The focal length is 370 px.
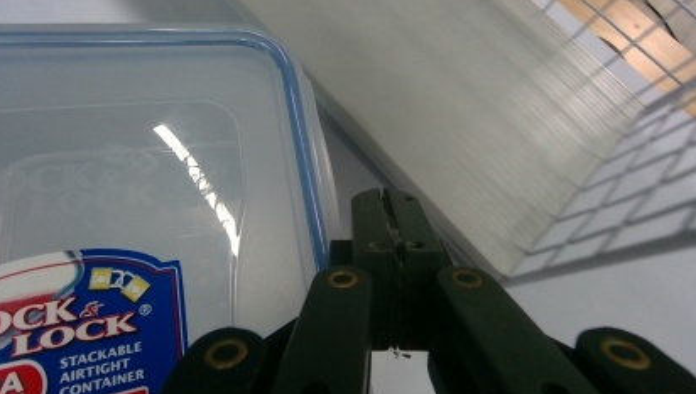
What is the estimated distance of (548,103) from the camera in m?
0.206

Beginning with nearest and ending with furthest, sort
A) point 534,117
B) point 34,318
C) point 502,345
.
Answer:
point 502,345 < point 34,318 < point 534,117

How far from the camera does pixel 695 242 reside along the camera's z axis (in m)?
0.206

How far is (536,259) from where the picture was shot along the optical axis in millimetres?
179

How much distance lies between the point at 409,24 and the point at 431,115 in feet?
0.196

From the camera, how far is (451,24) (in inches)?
8.41

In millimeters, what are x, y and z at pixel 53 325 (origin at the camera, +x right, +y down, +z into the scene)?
(-61, 26, 75)

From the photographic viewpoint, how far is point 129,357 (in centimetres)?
7.7

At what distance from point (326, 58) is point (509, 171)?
0.110m

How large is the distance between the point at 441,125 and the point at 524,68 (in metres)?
0.072

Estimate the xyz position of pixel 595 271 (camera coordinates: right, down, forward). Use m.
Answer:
(0.127, 0.038, 0.186)

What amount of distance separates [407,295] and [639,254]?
186mm

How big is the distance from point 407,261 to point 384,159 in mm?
104

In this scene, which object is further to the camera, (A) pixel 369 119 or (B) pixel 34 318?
(A) pixel 369 119

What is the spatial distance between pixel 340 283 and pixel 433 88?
0.150 metres

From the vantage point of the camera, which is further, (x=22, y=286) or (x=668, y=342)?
(x=668, y=342)

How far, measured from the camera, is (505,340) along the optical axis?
5.6cm

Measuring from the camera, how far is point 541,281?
177mm

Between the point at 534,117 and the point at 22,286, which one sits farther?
the point at 534,117

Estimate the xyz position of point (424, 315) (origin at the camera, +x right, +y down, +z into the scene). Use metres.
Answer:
(0.017, 0.026, 0.079)

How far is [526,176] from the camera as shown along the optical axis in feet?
0.608

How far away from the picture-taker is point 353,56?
19.4cm

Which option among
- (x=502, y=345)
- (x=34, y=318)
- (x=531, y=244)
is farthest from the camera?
(x=531, y=244)
